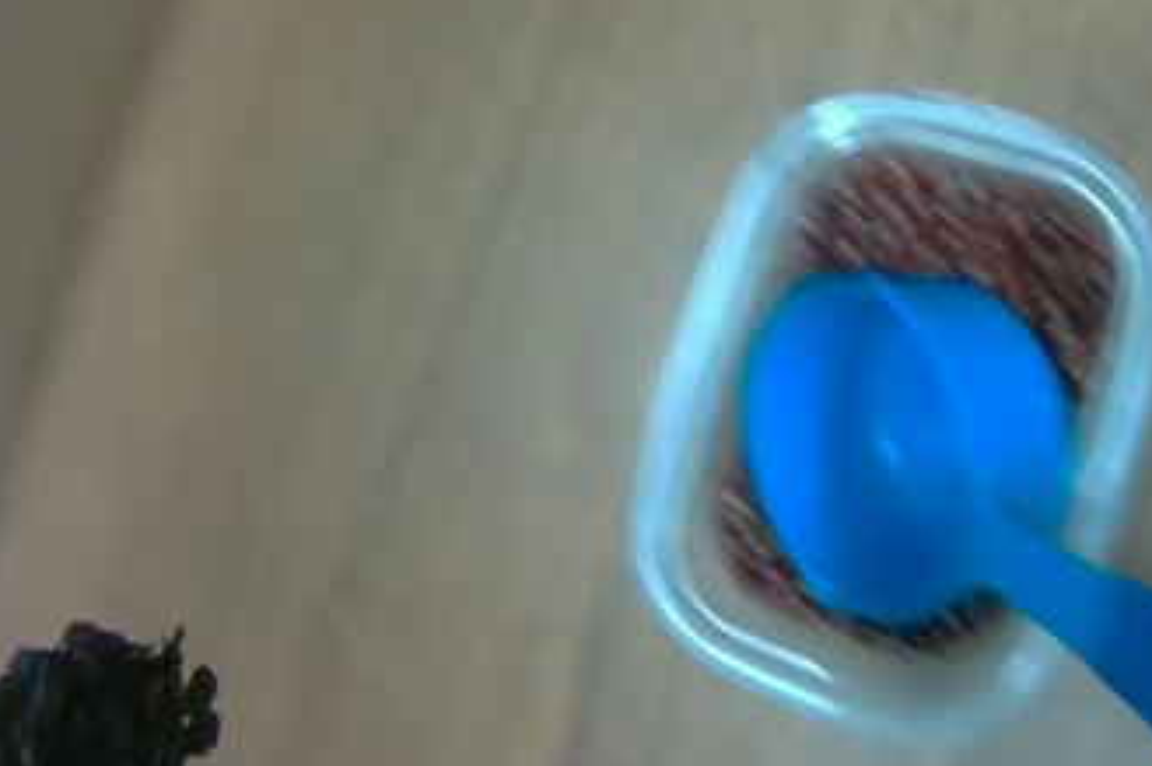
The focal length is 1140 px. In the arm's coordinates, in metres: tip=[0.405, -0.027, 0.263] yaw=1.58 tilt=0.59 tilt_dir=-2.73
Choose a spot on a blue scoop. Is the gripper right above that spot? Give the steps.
Blue scoop: at (908, 438)
Where the gripper would land: (935, 508)
Offset right in the image ≈ -0.007 m
Offset up in the image ≈ 0.016 m
Image right, in the arm's axes = (cos(yaw), sin(yaw)) = (cos(1.58), sin(1.58)) = (-0.009, 1.000)
Image up, in the arm's axes = (-sin(yaw), cos(yaw)) = (-1.000, -0.009)
Move = offset right × image right + offset up × image up = -0.007 × (-0.009, 1.000) + 0.016 × (-1.000, -0.009) = (-0.016, -0.007) m
New position = tip + move = (0.405, -0.027) + (-0.016, -0.007) = (0.389, -0.034) m
Length of the move = √((-0.016)² + (-0.007)²) = 0.017 m
Lined up (within 0.02 m)? 0.017 < 0.02, so yes
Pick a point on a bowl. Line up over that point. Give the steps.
Bowl: at (926, 701)
Where the gripper would land: (935, 508)
Offset right in the image ≈ -0.004 m
Offset up in the image ≈ -0.049 m
Image right, in the arm's axes = (cos(yaw), sin(yaw)) = (cos(1.58), sin(1.58)) = (-0.009, 1.000)
Image up, in the arm's axes = (-sin(yaw), cos(yaw)) = (-1.000, -0.009)
Move = offset right × image right + offset up × image up = -0.004 × (-0.009, 1.000) + (-0.049) × (-1.000, -0.009) = (0.049, -0.004) m
New position = tip + move = (0.405, -0.027) + (0.049, -0.004) = (0.454, -0.031) m
Length of the move = √(0.049² + (-0.004)²) = 0.049 m
Already lined up (within 0.02 m)? 0.049 ≥ 0.02, so no
